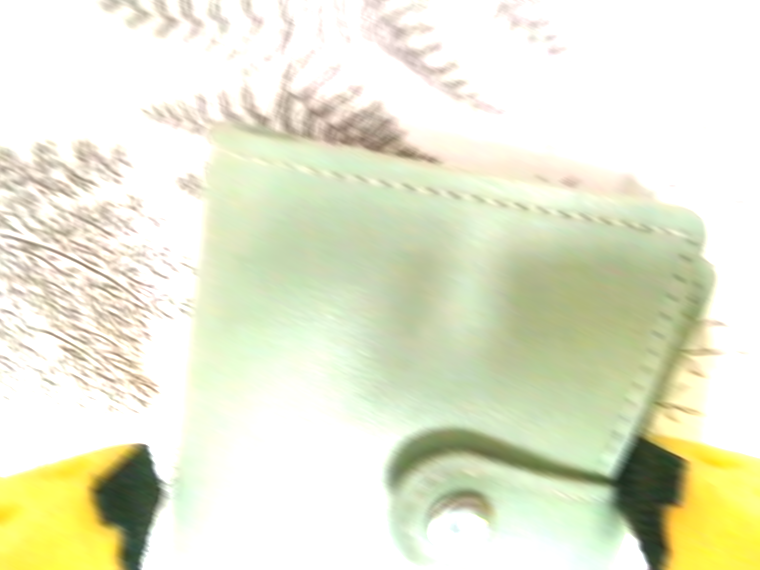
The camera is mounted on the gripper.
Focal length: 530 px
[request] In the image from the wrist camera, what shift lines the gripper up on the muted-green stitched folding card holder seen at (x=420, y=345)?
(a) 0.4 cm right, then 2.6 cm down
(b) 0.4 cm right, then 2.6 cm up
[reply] b
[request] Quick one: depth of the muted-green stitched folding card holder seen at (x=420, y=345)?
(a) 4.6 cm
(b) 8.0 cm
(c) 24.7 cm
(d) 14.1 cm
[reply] b
